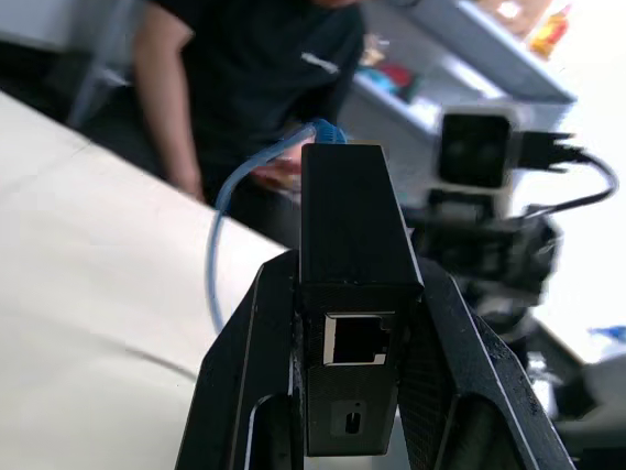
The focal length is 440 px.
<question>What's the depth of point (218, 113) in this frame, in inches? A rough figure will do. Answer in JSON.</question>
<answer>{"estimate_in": 36}</answer>
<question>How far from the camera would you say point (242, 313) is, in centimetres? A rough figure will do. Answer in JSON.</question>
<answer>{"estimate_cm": 7}</answer>
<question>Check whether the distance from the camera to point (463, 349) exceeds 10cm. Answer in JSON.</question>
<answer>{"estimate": false}</answer>
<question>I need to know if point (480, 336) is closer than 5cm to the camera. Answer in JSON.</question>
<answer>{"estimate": false}</answer>
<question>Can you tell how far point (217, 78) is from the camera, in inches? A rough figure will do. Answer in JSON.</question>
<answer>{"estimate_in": 35}</answer>
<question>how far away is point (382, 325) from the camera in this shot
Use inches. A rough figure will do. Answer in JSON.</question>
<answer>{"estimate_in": 3}</answer>
